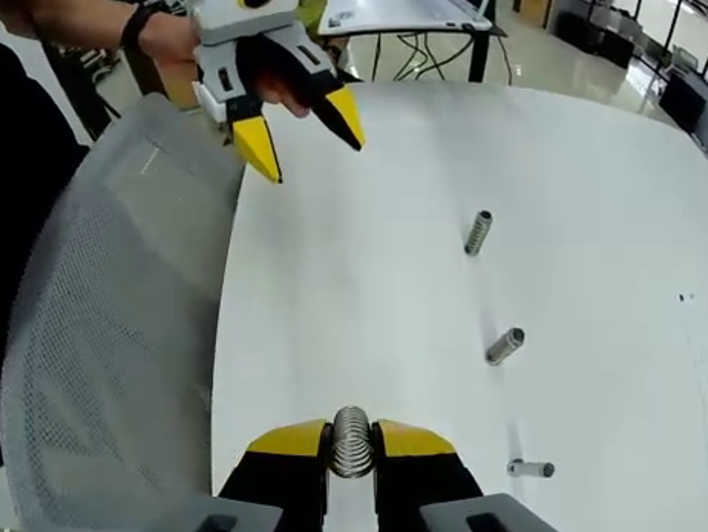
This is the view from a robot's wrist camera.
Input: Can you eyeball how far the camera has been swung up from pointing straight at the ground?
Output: 32 degrees
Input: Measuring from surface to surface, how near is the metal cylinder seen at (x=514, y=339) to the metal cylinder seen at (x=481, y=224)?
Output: 0.098 metres
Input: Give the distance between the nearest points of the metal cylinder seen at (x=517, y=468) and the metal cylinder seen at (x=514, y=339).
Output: 0.085 metres
